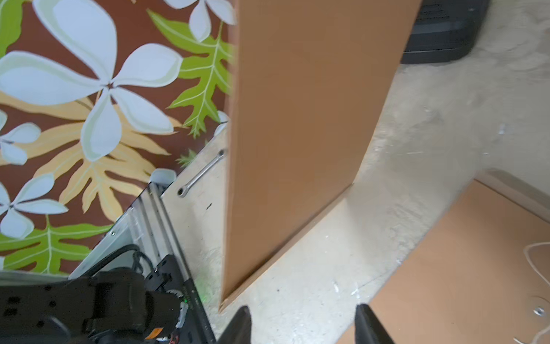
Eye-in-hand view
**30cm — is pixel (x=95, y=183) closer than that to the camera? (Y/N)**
N

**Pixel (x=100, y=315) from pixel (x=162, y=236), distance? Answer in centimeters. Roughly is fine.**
Roughly 23cm in a straight line.

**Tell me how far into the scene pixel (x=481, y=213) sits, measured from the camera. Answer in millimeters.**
274mm, roughly.

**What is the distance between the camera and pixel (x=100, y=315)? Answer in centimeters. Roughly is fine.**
Depth: 32cm.

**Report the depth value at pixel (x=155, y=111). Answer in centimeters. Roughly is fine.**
Close to 56cm.

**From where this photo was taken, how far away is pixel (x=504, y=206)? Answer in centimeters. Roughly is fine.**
That's 26cm.

